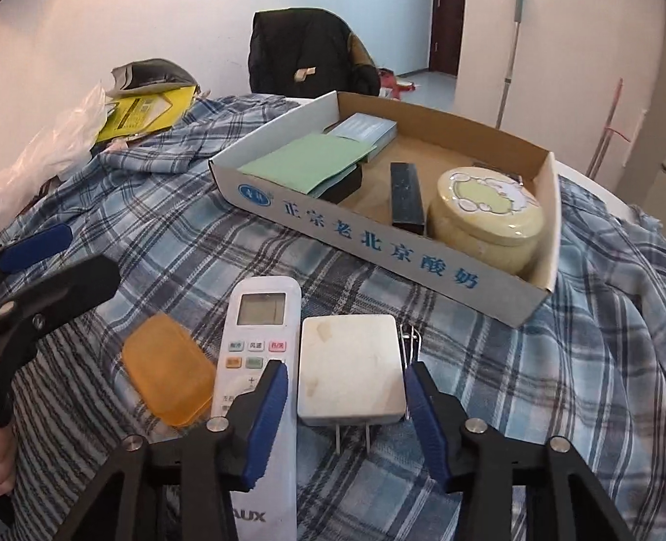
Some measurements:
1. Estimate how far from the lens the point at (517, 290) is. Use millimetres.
129mm
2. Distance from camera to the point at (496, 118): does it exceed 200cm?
no
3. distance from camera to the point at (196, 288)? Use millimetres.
185mm
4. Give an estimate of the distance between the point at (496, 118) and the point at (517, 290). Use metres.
1.494m
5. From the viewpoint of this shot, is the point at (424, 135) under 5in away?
no
